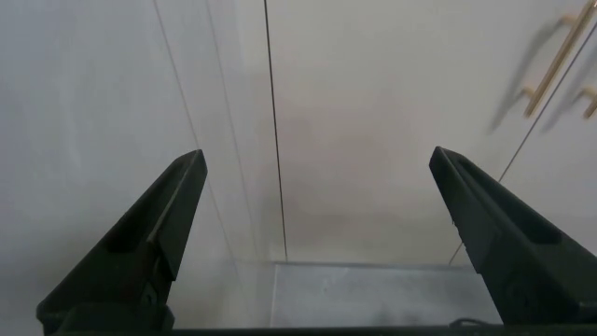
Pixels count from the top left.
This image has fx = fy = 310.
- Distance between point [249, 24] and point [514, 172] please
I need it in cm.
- 49.3 cm
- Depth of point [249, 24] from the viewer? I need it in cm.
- 37.0 cm
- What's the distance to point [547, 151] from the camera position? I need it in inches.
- 19.2 in
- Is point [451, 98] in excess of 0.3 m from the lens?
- Yes
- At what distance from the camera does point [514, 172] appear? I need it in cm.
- 52.0 cm
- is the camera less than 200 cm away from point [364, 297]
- Yes
